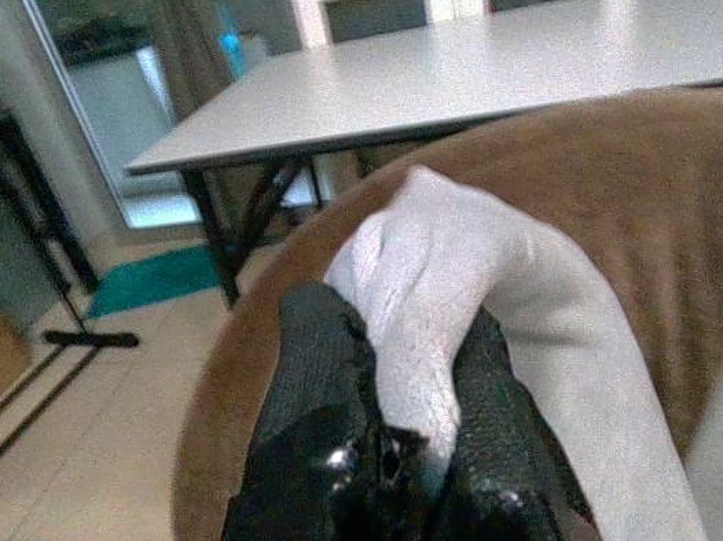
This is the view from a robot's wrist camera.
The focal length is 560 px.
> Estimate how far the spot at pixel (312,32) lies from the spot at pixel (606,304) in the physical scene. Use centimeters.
122 centimeters.
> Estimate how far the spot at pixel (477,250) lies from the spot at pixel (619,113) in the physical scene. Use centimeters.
53 centimeters.
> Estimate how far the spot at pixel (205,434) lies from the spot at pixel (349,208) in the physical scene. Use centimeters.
25 centimeters.
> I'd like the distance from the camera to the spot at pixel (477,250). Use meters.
0.08 meters.
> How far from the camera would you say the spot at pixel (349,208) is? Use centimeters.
55 centimeters.
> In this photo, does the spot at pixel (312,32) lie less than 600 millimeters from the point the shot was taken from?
No.
